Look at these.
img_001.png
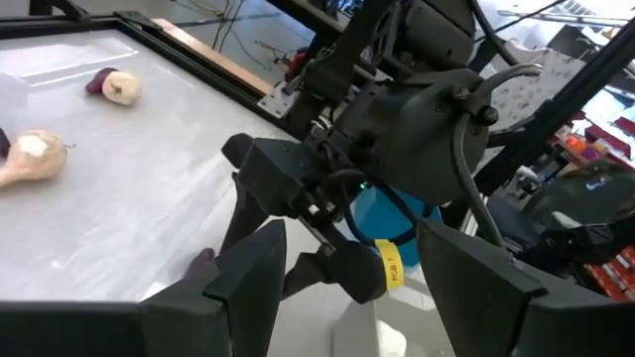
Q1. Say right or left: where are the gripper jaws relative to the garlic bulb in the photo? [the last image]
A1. right

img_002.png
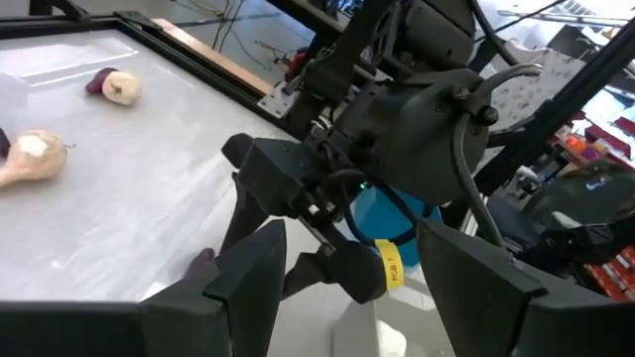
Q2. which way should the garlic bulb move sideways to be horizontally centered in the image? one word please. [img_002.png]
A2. right

